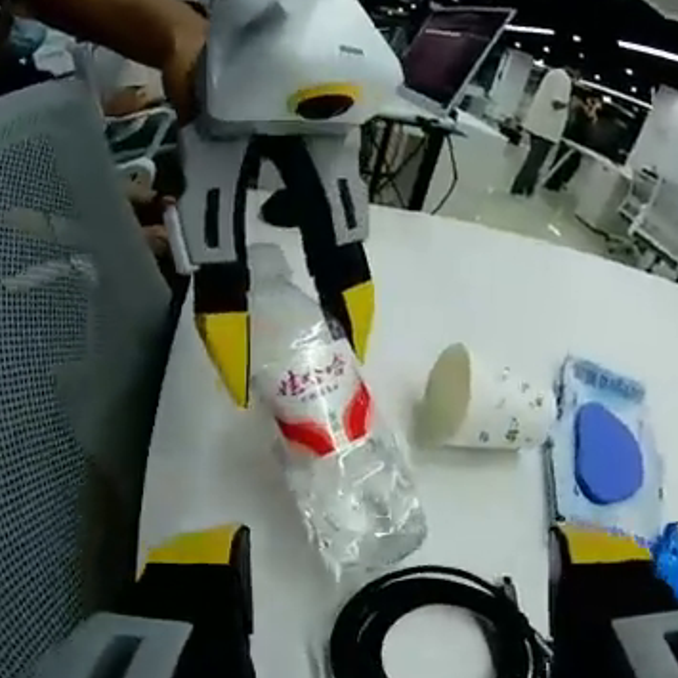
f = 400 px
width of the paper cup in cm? 5.8 centimeters
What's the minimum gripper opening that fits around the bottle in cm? 4.7 centimeters
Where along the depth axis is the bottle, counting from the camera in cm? 17.3 centimeters
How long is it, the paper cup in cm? 10.0 centimeters
